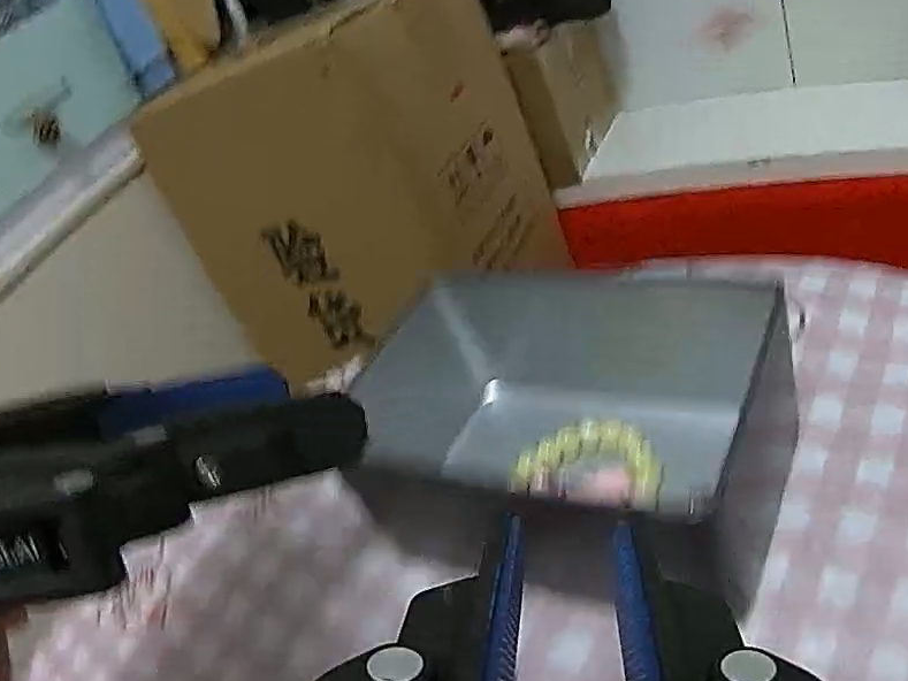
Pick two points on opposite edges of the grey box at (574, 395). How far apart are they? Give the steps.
Physical size ≈ 11.0 cm
Opposite edges: (564, 588), (581, 274)
Apparent size = sqrt((581 - 564)^2 + (588 - 274)^2) = 314 px
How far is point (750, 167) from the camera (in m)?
1.081
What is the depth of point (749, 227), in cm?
109.9
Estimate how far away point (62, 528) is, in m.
0.088
